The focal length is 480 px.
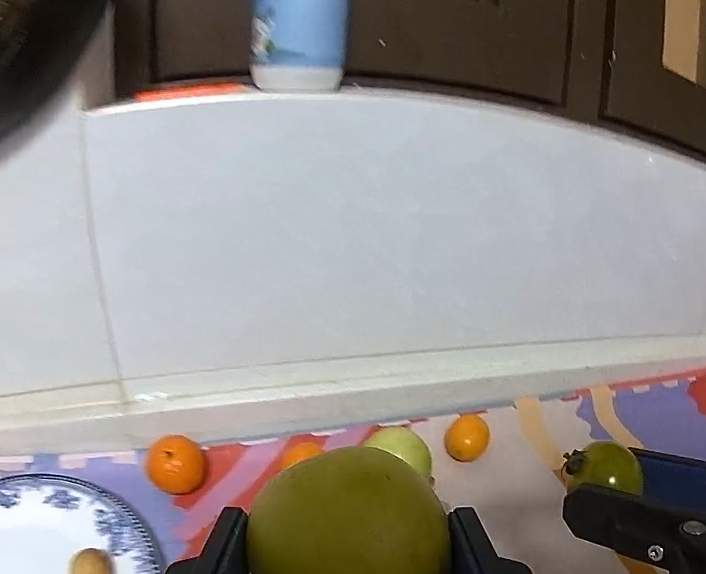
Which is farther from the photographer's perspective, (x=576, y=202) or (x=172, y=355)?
(x=576, y=202)

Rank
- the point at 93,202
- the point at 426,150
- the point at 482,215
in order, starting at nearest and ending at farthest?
the point at 93,202 → the point at 426,150 → the point at 482,215

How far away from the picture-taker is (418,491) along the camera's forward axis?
10.2 cm

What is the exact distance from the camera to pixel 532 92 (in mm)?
382

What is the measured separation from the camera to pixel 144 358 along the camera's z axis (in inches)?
12.37

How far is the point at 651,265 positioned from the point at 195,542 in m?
0.45

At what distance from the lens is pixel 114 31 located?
0.928 feet

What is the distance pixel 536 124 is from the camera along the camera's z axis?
31.9 centimetres

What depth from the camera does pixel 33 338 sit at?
283mm

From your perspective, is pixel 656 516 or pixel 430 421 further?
pixel 430 421

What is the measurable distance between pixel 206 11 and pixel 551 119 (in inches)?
10.51

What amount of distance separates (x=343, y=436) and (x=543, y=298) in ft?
0.66

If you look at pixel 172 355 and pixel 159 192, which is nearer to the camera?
pixel 159 192

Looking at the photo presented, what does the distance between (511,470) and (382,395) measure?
0.12 m

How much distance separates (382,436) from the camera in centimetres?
30.6

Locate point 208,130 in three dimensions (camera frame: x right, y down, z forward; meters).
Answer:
(-0.084, -0.096, 0.270)

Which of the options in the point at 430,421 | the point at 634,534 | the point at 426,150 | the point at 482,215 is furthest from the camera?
the point at 430,421

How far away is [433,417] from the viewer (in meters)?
0.38

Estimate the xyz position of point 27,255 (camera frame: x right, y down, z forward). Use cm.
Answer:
(-20.8, -3.2, 26.3)

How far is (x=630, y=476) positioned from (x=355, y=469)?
0.351ft

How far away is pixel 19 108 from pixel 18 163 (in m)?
0.04

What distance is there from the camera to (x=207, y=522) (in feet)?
0.90

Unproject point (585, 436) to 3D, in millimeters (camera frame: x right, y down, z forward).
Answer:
(207, 122, 376)
